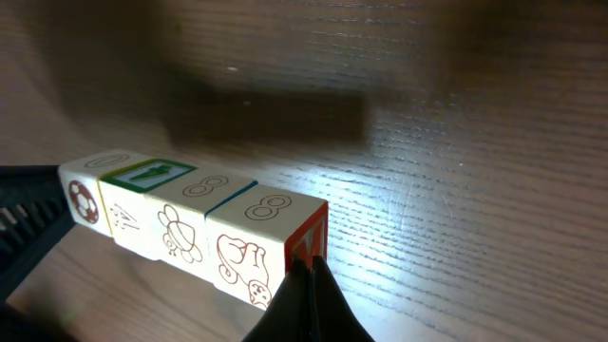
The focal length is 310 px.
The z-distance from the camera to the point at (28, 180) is 136 millimeters.
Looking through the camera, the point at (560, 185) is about 120 millimeters away.
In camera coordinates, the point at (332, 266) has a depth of 173 millimeters.
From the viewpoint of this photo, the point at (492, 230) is 135 millimeters away.
